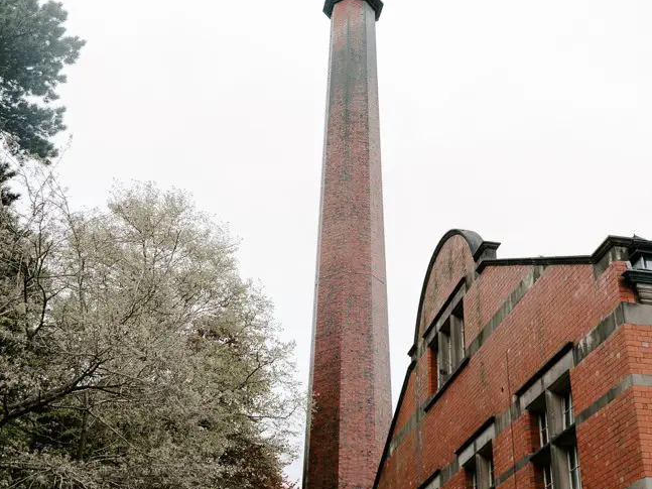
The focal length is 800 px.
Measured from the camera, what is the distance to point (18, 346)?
510 inches

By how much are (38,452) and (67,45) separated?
9.81m

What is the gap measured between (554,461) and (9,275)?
10.3 metres

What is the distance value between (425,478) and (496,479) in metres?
3.67

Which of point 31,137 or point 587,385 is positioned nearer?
point 587,385

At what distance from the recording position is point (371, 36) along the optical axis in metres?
35.8

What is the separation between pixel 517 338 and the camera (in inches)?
473

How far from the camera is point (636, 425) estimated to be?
8.38 m

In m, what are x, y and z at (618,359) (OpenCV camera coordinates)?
(3.35, 1.32, 8.96)

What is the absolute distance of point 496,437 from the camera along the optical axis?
12238 millimetres

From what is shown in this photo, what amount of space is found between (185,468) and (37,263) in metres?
5.52

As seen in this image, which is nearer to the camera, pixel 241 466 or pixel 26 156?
pixel 26 156

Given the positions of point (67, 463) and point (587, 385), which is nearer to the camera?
point (587, 385)

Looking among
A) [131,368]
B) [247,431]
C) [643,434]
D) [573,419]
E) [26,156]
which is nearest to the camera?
[643,434]

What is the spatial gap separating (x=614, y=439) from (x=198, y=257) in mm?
16163

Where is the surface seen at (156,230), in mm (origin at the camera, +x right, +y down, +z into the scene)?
(-4815, -402, 22966)

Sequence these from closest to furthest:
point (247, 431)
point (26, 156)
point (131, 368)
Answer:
point (131, 368), point (26, 156), point (247, 431)

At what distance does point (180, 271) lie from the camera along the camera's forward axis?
72.7 feet

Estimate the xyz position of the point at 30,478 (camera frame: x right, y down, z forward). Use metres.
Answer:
(-4.71, 3.74, 13.00)

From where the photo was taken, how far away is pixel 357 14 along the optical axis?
3561 cm

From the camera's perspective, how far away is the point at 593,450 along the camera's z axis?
9269 millimetres

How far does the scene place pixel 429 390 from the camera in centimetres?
1629

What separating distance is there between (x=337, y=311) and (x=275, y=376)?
14.3 feet
